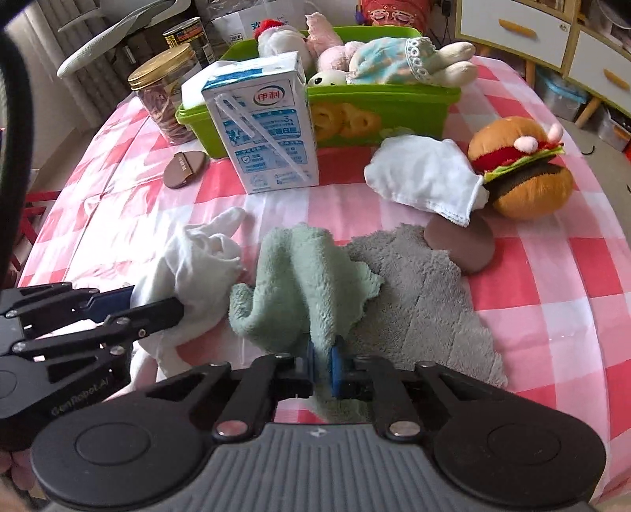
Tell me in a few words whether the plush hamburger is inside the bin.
No, it's on the table.

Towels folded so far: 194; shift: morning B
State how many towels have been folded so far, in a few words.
194 towels

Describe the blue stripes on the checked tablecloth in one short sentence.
The tablecloth's checks are red, pink and white, not blue.

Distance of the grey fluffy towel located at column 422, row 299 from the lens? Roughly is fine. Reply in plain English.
16cm or so.

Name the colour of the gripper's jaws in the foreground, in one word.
Black

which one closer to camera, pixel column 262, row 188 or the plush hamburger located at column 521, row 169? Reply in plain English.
Should be the plush hamburger located at column 521, row 169.

